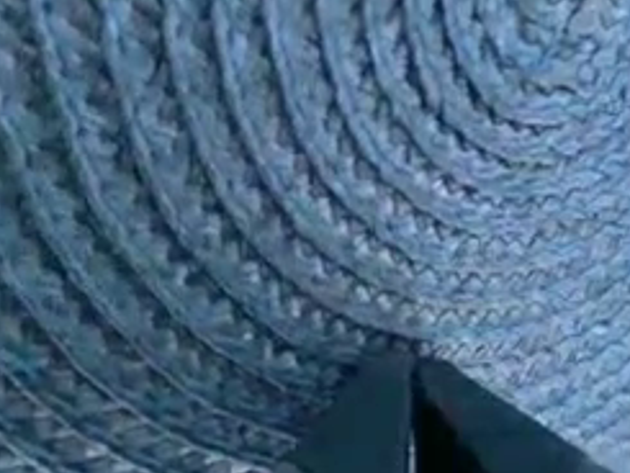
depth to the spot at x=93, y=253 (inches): 3.2
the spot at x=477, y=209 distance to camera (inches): 4.1
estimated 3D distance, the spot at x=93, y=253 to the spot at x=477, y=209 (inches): 1.9
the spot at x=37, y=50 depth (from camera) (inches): 2.9
